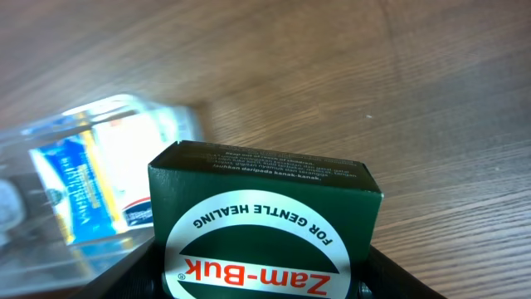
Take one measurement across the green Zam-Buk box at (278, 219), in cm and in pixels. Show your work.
Real size: about 6.1 cm
Edge pixels: (154, 220), (375, 219)
Size in pixels = sqrt((375 - 154)^2 + (220 - 219)^2) = 221 px
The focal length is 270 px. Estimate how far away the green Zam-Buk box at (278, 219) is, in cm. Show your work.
Distance = focal length * real size / size in pixels = 270 * 6.1 / 221 = 7.5 cm
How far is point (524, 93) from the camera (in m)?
0.22
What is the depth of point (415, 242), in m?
0.26
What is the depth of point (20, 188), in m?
0.33
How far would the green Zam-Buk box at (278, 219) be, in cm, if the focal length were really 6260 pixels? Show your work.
Distance = focal length * real size / size in pixels = 6260 * 6.1 / 221 = 172.8 cm
